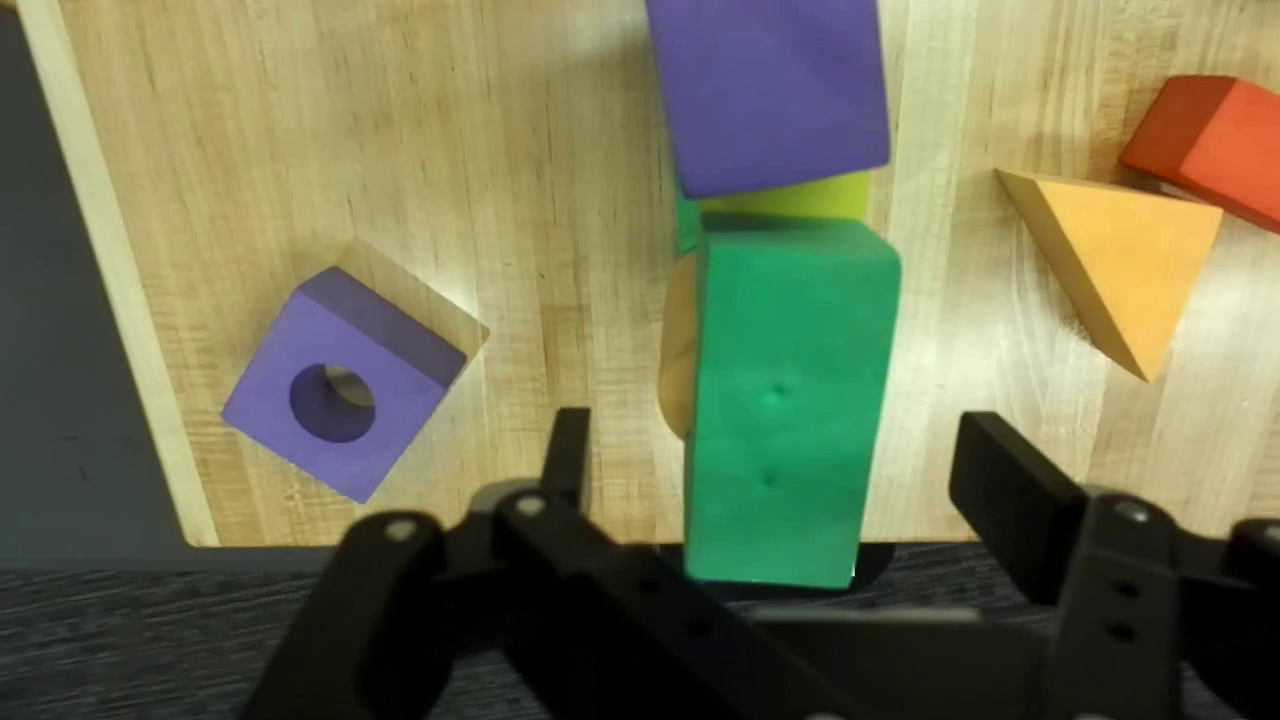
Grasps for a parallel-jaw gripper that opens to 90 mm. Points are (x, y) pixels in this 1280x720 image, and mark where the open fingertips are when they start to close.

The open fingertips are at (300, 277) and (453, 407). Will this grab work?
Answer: Yes

